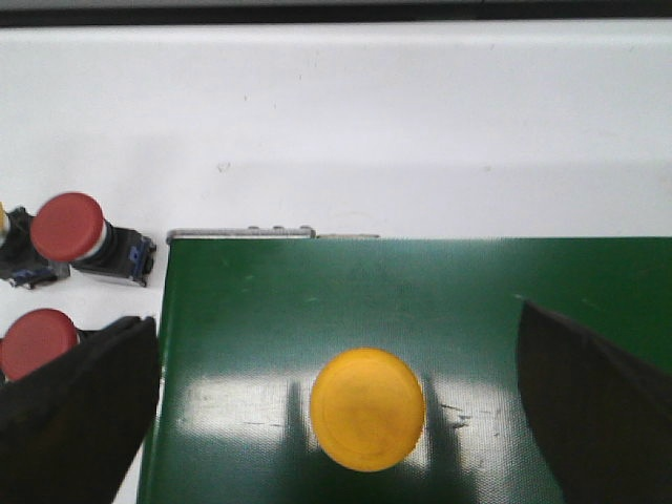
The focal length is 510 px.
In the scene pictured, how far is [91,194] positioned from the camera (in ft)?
1.166

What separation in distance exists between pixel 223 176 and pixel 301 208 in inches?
2.39

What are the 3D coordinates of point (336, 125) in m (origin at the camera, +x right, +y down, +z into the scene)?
(0.000, -0.073, 0.364)

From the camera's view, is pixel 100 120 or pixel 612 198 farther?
pixel 100 120

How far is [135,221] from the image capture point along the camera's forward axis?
1.136ft

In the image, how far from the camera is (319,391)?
15.9 cm

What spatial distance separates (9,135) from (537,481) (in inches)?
15.75

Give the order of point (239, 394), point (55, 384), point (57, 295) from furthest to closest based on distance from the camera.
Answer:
1. point (57, 295)
2. point (239, 394)
3. point (55, 384)

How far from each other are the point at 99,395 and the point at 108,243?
22.0 cm

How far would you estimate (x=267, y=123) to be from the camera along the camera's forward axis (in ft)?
1.209

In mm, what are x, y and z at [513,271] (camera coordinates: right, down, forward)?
(86, 21, 250)

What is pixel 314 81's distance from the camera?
379mm

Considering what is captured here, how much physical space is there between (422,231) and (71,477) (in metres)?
0.272

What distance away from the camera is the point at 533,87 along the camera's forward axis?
0.363 metres

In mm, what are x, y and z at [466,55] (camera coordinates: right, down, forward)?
(94, -126, 377)

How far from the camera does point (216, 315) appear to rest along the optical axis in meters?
0.255

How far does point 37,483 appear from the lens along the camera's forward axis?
0.070 metres

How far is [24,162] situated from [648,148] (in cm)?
42.7

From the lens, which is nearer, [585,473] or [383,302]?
[585,473]

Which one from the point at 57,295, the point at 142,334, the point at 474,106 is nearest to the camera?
the point at 142,334

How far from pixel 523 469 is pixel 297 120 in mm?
256

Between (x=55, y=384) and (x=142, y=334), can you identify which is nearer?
(x=55, y=384)

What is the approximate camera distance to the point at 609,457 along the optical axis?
8.1 cm
